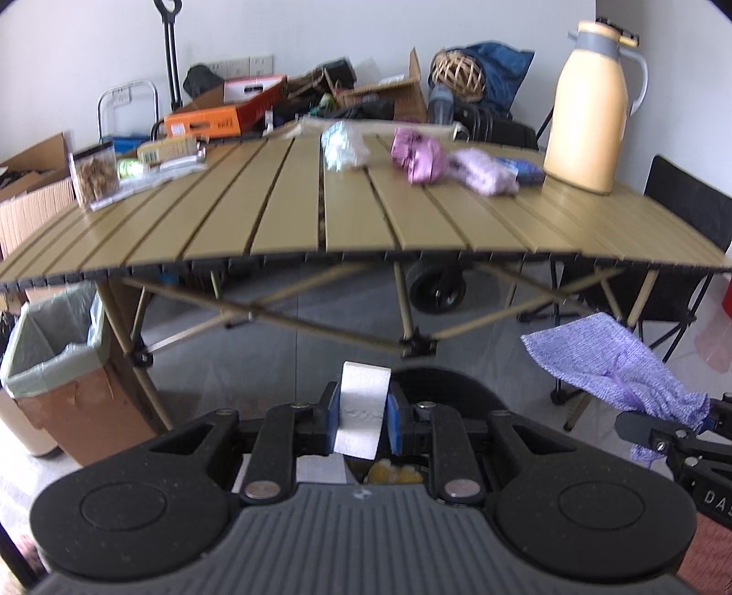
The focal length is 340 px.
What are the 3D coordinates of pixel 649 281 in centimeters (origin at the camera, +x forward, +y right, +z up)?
(41.8, 47.3, 4.1)

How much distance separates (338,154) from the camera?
0.42 meters

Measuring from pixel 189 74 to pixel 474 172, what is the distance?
113.3 centimetres

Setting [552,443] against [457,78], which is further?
[457,78]

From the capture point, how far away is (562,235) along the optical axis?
306 mm

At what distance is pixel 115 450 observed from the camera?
48.3 cm

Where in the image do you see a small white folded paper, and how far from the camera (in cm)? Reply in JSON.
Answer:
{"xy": [361, 407], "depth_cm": 13.4}

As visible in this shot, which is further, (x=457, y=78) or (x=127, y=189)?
(x=457, y=78)

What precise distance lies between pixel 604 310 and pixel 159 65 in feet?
5.28

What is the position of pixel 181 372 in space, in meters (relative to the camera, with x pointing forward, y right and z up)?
(0.788, -0.473, -0.174)

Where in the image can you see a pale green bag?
[50,338]

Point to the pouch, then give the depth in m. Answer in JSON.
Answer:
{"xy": [608, 361], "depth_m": 0.177}

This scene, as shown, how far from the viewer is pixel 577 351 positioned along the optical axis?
19.7cm

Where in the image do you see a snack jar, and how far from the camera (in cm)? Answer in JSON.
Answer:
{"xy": [93, 171], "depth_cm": 38.2}

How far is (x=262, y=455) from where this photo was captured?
7.0 centimetres

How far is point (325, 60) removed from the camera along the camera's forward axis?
1.01 m

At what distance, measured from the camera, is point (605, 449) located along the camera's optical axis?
1.992 ft

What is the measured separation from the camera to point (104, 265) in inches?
9.65

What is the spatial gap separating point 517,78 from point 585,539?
4.362 feet

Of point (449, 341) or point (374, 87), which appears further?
point (449, 341)

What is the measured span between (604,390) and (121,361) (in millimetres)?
631

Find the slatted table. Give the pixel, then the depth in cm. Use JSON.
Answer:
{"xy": [284, 228], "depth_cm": 29.1}
